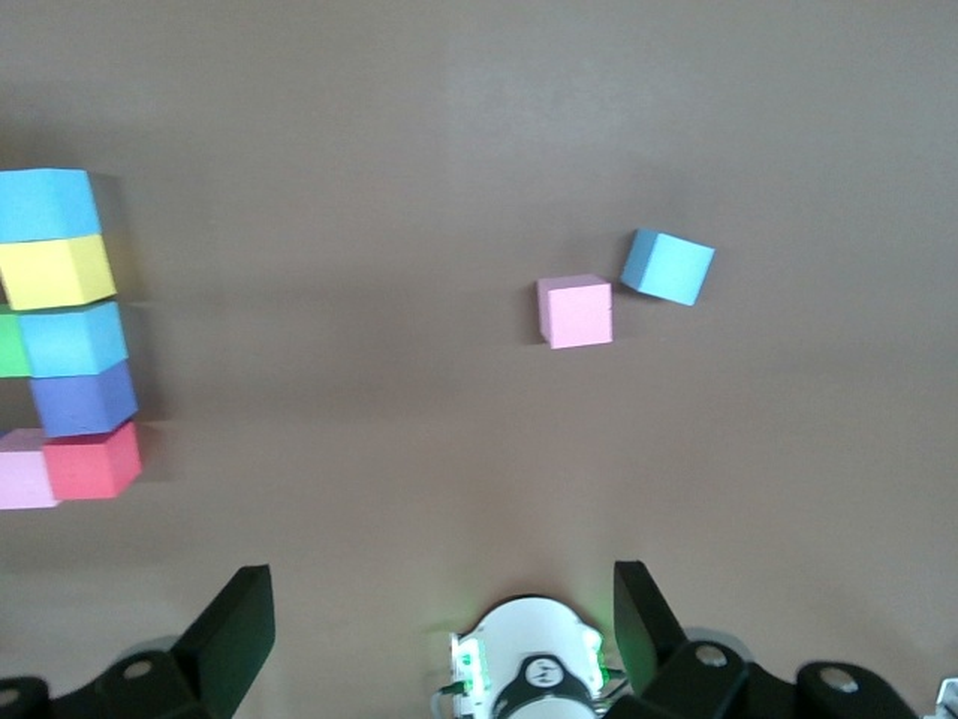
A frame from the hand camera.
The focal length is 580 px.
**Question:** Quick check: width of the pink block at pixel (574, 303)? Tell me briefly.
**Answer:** The pink block at pixel (574, 303) is roughly 72 mm across.

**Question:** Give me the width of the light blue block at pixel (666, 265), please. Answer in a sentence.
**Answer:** In reality, the light blue block at pixel (666, 265) is 78 mm wide.

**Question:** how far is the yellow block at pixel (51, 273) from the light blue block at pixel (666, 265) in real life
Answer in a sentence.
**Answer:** The vector from the light blue block at pixel (666, 265) to the yellow block at pixel (51, 273) has a length of 573 mm.

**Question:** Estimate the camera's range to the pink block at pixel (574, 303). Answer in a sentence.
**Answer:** Measured from the camera, the pink block at pixel (574, 303) is 570 mm away.

